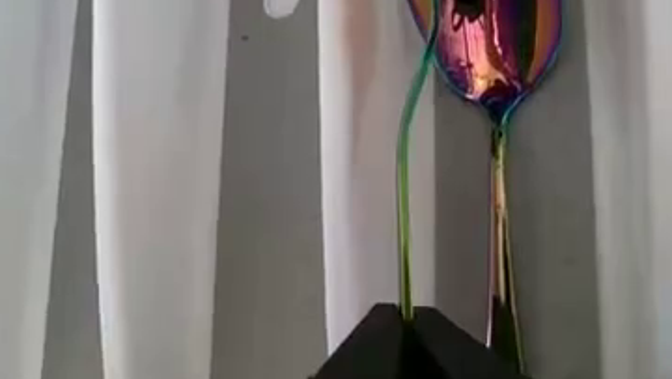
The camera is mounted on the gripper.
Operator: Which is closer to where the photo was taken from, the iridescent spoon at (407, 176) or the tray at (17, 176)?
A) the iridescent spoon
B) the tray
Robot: A
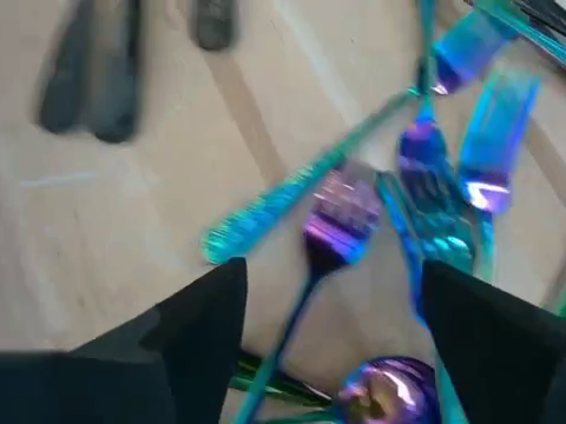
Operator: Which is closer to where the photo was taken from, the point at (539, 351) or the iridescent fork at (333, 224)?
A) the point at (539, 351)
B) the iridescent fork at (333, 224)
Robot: A
